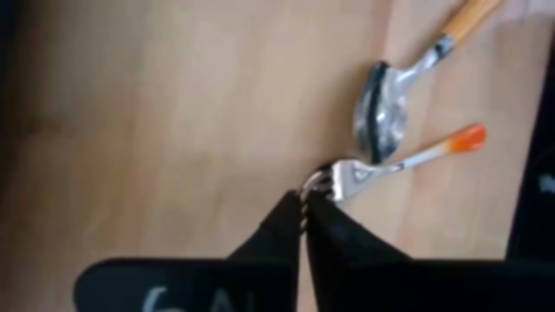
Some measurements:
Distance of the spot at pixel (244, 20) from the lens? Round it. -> 10 cm
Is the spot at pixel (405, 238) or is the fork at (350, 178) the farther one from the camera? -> the spot at pixel (405, 238)
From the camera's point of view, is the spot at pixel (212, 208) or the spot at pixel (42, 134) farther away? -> the spot at pixel (212, 208)
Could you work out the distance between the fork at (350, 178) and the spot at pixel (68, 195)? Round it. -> 11 cm
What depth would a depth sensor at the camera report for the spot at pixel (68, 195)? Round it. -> 8 cm
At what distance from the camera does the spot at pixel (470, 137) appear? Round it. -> 18 cm
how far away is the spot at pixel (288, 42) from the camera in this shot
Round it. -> 11 cm
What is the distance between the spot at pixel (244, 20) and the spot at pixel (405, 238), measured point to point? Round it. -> 15 cm
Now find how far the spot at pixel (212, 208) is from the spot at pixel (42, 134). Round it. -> 6 cm
